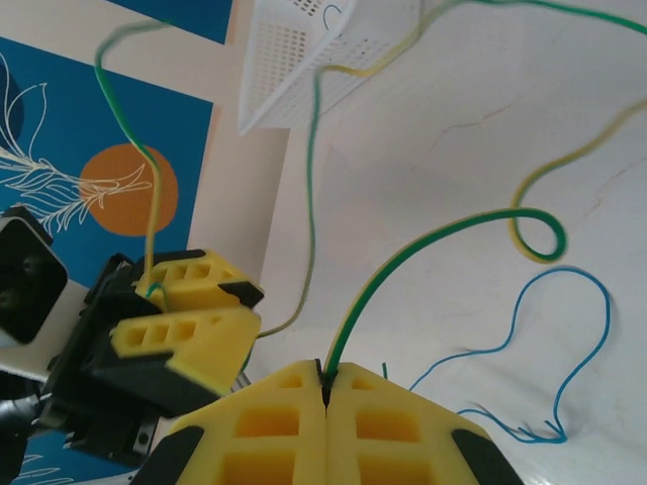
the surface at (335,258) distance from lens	0.503m
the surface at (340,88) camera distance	0.505m
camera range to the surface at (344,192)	0.508m
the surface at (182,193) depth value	0.726m
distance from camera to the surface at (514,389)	0.265m
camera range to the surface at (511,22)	0.314m
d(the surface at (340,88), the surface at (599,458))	0.446m
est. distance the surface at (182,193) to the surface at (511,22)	0.584m
